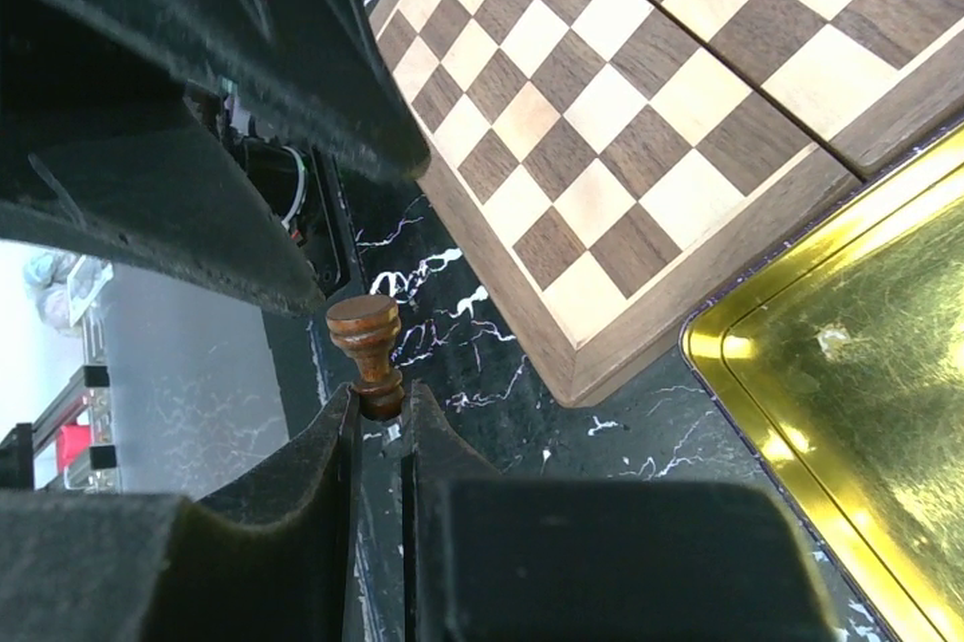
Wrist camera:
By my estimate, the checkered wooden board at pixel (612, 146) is 260 millimetres from the camera.
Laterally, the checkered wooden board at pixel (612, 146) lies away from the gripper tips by 99 millimetres to the right.
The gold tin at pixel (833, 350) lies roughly 177 millimetres from the fingertips.
